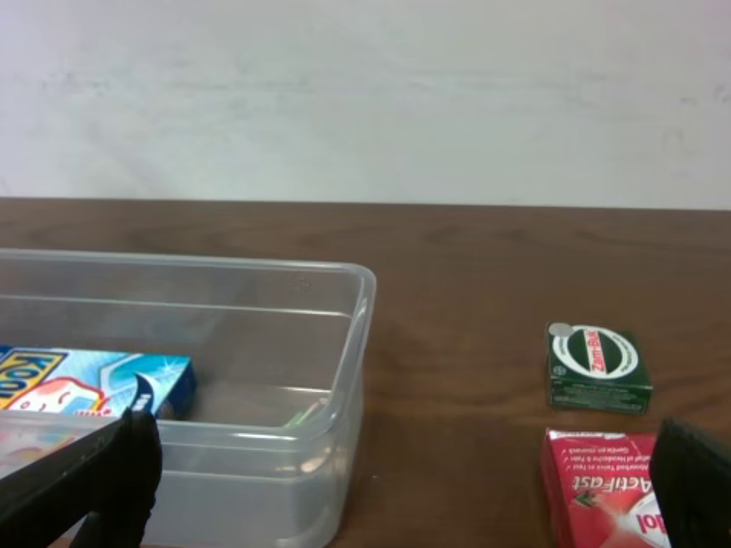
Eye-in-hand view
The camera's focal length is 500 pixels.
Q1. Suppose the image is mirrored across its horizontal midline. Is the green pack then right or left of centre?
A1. Right

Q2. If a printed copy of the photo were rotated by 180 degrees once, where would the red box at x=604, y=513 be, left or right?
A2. Left

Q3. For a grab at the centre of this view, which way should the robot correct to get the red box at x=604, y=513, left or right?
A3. Right

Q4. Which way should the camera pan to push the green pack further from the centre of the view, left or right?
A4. Left

